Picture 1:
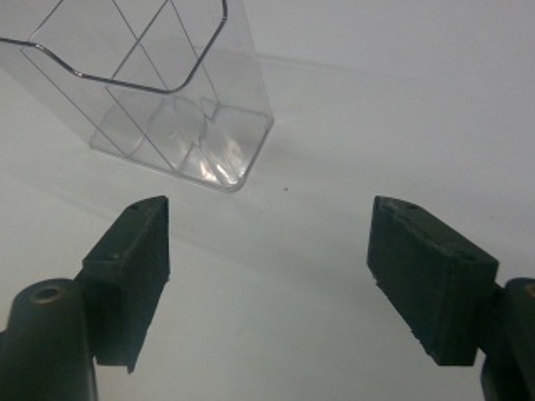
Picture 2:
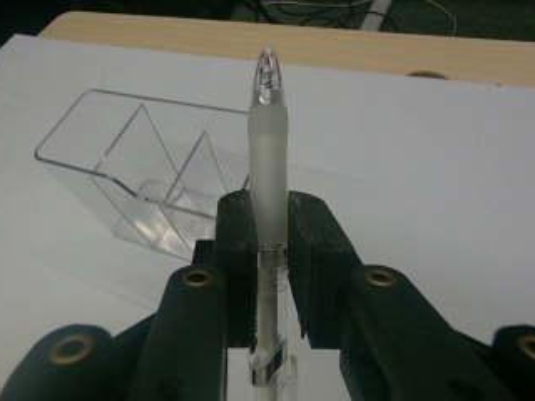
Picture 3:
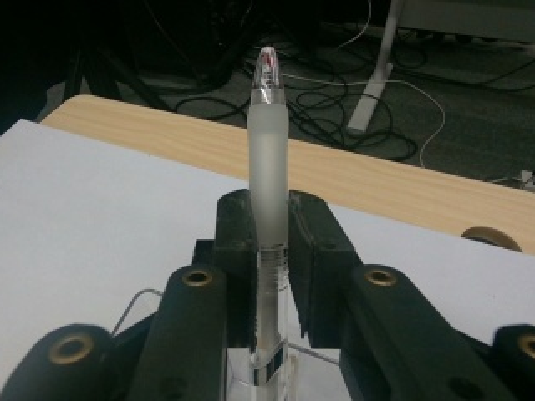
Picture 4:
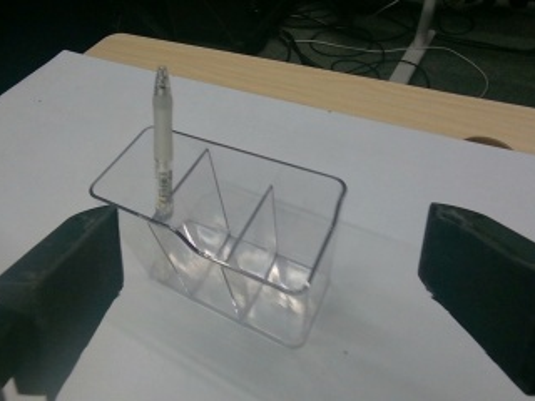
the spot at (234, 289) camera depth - 200 mm
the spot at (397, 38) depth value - 1671 mm
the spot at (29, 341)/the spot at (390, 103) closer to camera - The spot at (29, 341)
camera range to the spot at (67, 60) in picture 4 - 485 mm
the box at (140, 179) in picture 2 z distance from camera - 254 mm
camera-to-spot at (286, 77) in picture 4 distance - 463 mm
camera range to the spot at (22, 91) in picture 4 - 449 mm
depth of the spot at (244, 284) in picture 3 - 77 mm
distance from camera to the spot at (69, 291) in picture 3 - 294 mm
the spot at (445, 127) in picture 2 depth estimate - 314 mm
